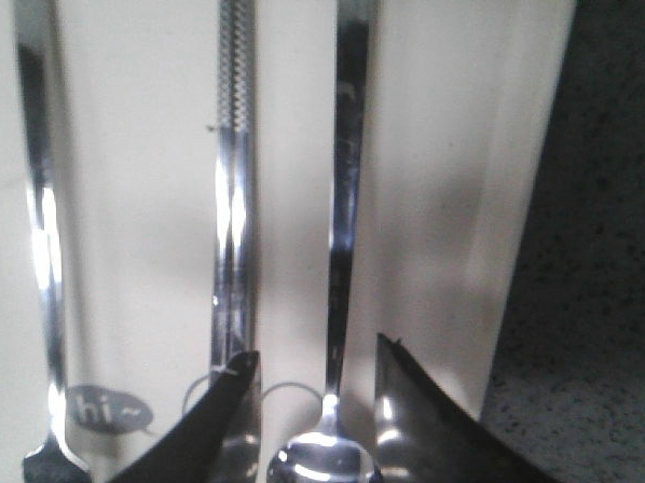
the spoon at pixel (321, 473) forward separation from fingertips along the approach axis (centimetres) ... 2.7
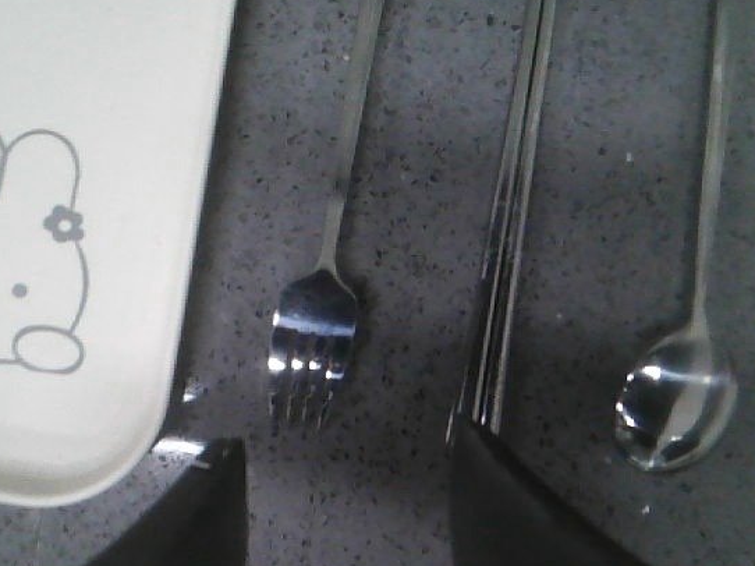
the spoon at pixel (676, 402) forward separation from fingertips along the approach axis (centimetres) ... 9.8
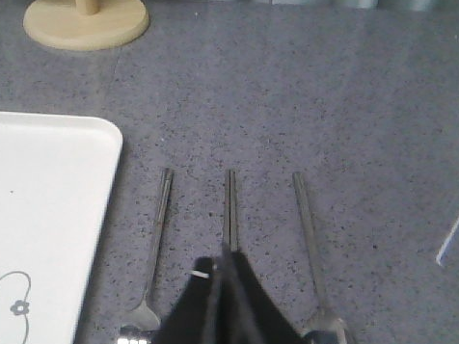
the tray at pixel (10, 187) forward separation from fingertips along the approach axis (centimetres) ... 25.3
